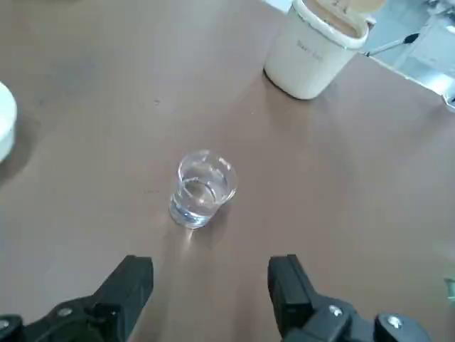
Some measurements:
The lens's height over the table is 0.29 m.
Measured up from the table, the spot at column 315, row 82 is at 0.05 m.
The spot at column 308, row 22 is 0.13 m above the table.
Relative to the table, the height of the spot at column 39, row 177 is 0.00 m.
